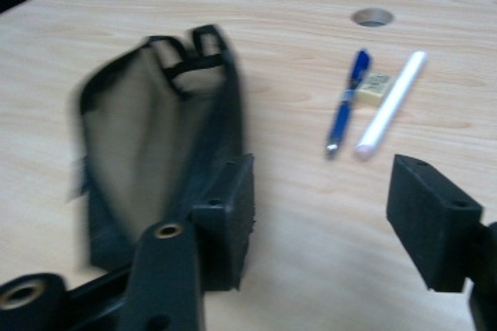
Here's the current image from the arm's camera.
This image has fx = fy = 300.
Prompt: How wide is the small eraser seen at <374, 86>, so I know how far to open the claw?
Response: 2.2 centimetres

Prompt: Which sits in front relative to the camera, the white stick pen seen at <373, 135> or the blue pen seen at <362, 58>?
Response: The white stick pen

Prompt: Give me the range from the camera to the small eraser seen at <374, 86>.
Response: 25.6 centimetres

